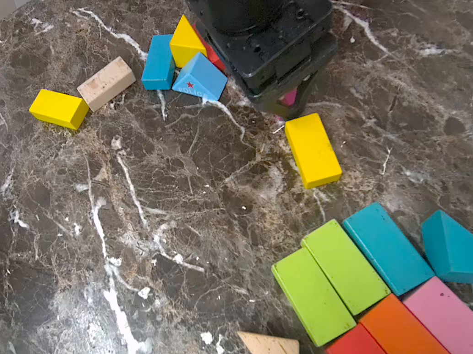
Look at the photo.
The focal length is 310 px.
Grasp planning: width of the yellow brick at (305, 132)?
3 centimeters

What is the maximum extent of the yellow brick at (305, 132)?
6 centimeters

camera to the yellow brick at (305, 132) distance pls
27 centimeters

